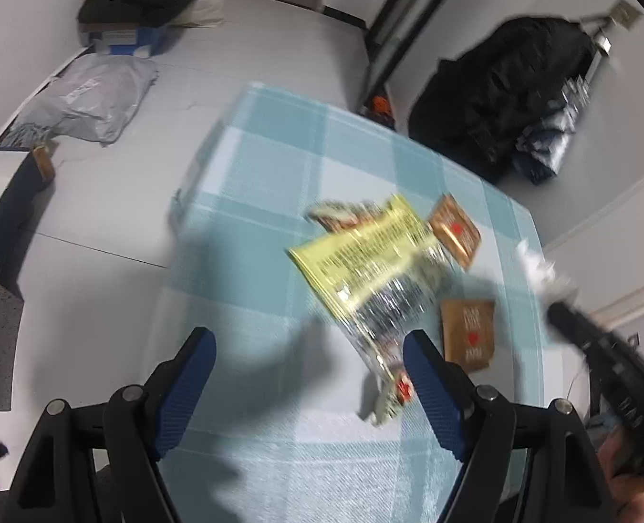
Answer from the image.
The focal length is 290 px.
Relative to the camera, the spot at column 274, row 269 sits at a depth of 16 cm.
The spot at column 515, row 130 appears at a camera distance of 34 cm.
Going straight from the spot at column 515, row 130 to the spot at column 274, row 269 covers 42 cm.
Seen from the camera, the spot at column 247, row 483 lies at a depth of 10 cm.
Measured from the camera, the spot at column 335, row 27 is 133 cm away.
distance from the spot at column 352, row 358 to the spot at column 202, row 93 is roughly 84 cm
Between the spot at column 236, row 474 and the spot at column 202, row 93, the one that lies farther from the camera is the spot at column 202, row 93.
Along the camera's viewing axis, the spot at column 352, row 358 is 15 cm out.
